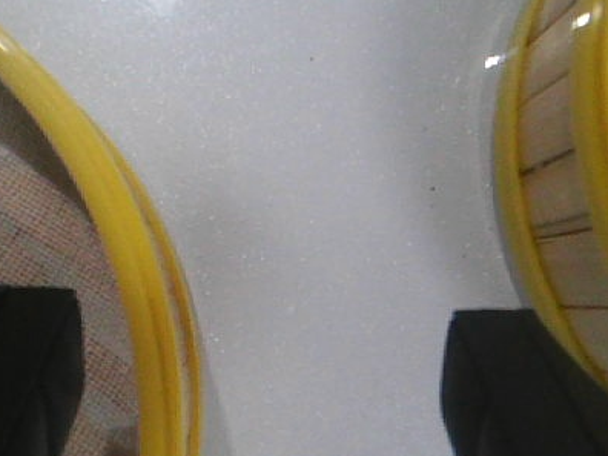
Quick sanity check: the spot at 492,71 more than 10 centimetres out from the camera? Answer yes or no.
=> Yes
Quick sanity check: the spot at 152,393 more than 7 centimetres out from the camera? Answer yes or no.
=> Yes
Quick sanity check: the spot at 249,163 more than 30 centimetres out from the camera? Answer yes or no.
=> No
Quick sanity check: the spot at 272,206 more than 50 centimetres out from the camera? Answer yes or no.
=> No
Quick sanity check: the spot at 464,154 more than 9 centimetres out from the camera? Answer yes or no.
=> Yes
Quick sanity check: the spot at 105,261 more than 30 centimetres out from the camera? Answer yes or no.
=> No
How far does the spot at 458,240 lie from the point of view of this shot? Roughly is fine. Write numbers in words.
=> Twenty-one centimetres
